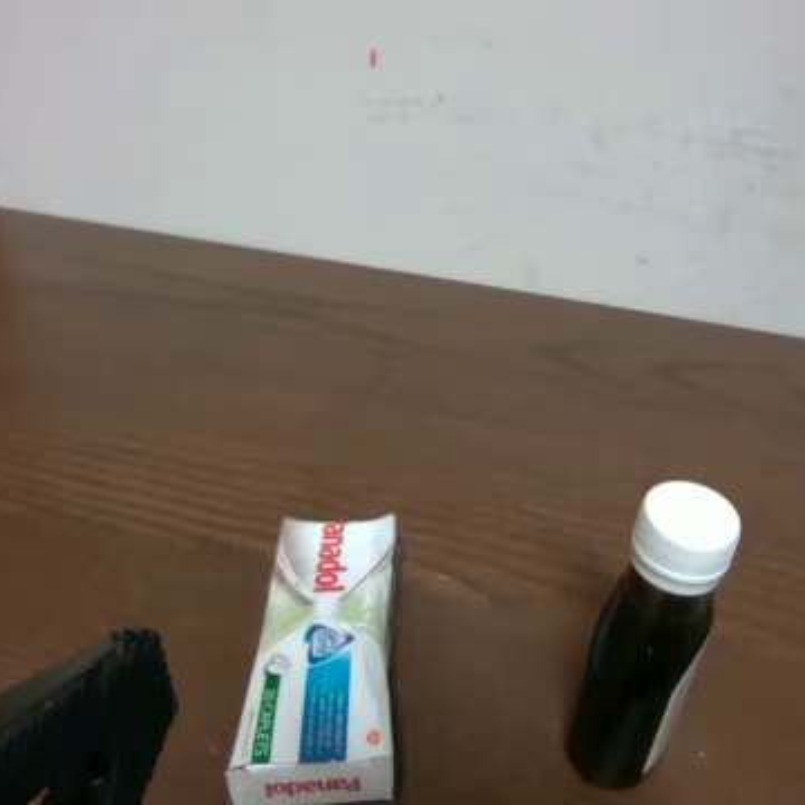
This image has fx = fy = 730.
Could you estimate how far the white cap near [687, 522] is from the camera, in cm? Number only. 21.3
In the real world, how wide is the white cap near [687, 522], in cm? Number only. 2.8
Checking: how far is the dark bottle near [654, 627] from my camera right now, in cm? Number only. 22.0
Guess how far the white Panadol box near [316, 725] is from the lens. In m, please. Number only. 0.233
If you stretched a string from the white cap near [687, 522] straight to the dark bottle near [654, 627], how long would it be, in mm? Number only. 35
